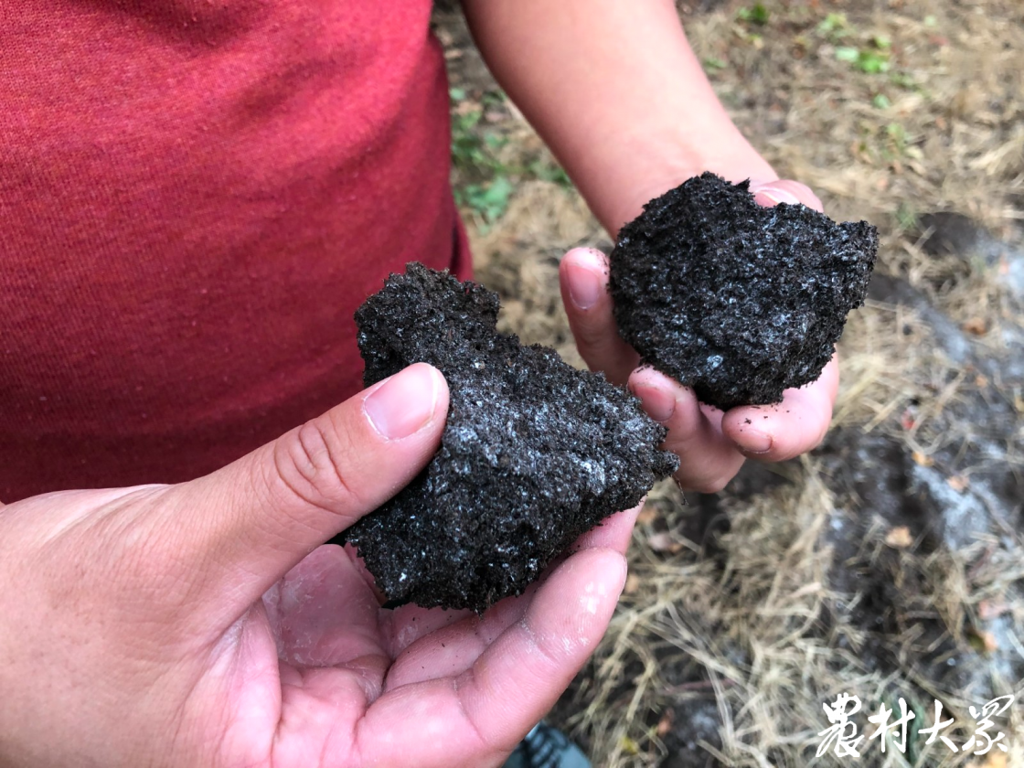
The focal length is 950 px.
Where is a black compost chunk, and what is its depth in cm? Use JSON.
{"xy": [494, 451], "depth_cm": 18.1}
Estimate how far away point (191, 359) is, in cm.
21.5
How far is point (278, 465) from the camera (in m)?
0.160
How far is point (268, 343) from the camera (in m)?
0.226
